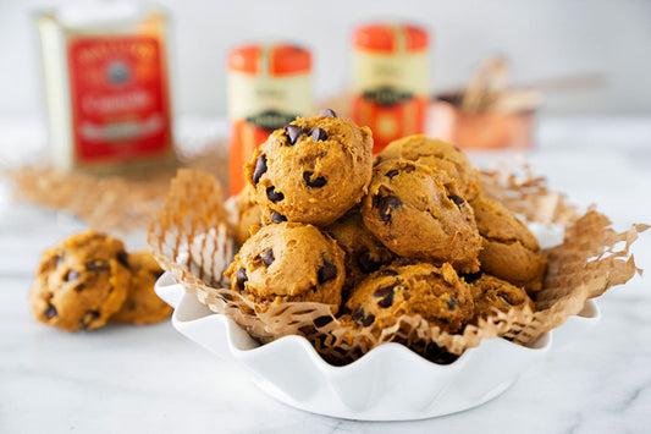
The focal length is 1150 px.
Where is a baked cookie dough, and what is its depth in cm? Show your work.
Location: (312, 170)
Edge pixels: (257, 196), (371, 142)
Size in the image = √((371 − 257)² + (196 − 142)²) = 126 px
Physical size ≈ 6.0 cm
Depth = focal length × physical size ÷ size in the image = 1150 × 6.0 ÷ 126 = 54.8 cm
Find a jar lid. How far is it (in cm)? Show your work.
Location: (270, 59)
Edge pixels: (227, 59), (310, 59)
Size in the image = 310 − 227 = 83 px
Physical size ≈ 5.9 cm
Depth = focal length × physical size ÷ size in the image = 1150 × 5.9 ÷ 83 = 81.7 cm
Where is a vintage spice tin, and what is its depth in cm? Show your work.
Location: (264, 97)
Edge pixels: (231, 192), (286, 43)
Size in the image = √((286 − 231)² + (192 − 43)²) = 159 px
Physical size ≈ 11.3 cm
Depth = focal length × physical size ÷ size in the image = 1150 × 11.3 ÷ 159 = 81.7 cm
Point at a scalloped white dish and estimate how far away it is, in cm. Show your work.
Location: (368, 375)
Edge pixels: (174, 324), (584, 331)
Size in the image = √((584 − 174)² + (331 − 324)²) = 410 px
Physical size ≈ 18.8 cm
Depth = focal length × physical size ÷ size in the image = 1150 × 18.8 ÷ 410 = 52.7 cm
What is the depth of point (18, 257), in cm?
76.1
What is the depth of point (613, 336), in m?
0.637
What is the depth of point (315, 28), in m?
1.045
